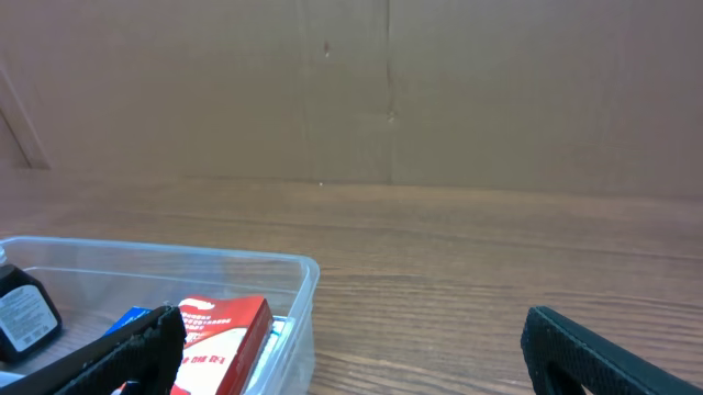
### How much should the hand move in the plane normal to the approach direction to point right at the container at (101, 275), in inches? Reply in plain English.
Go 9.5 inches to the left and 5.6 inches down.

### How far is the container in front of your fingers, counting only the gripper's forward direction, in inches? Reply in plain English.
Around 8.1 inches forward.

